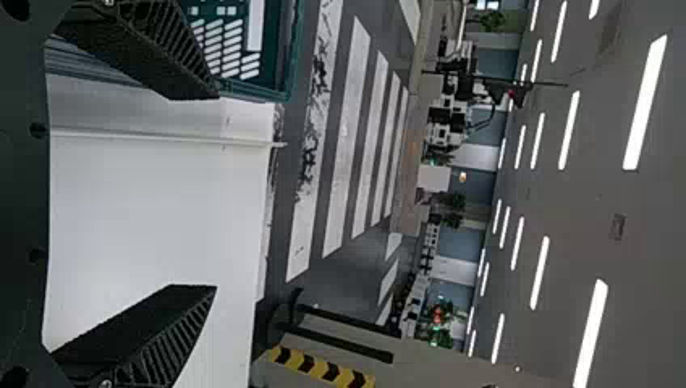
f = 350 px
I'd like to know which is nearer the camera: pixel (18, 164) or pixel (513, 151). Reply in plain English.

Going with pixel (18, 164).

From this vantage point, how far off is pixel (198, 225)? Reply in plain English.

I'd say 53 centimeters.

Along the optical axis, what's the offset from pixel (652, 50) to pixel (466, 346)? Reply in plain English.

Just about 922 centimeters.

Compared with pixel (296, 175), is pixel (372, 175) farther from the camera? Reply YES or NO.

YES

Measure pixel (296, 175) to pixel (198, 225), straight line. Reply in plain English.

The distance is about 203 centimeters.

